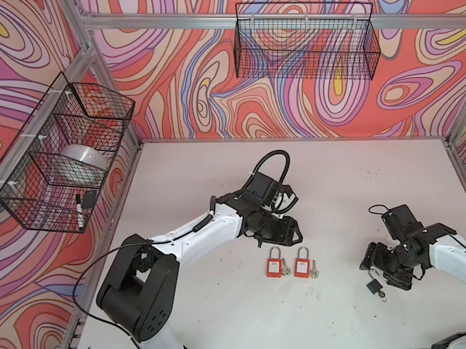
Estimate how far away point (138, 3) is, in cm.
90.5
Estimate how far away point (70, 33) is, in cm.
89.6
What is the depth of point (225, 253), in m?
0.94
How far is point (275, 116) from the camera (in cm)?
120.8
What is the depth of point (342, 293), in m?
0.87
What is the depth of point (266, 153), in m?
0.74
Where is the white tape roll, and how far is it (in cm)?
(76, 163), 70.4 cm
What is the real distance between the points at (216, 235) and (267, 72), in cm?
67.3
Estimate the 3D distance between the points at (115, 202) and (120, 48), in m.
0.49
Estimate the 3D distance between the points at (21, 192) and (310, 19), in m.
0.80
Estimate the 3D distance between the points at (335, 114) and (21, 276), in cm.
100.6
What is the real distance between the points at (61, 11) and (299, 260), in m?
0.91
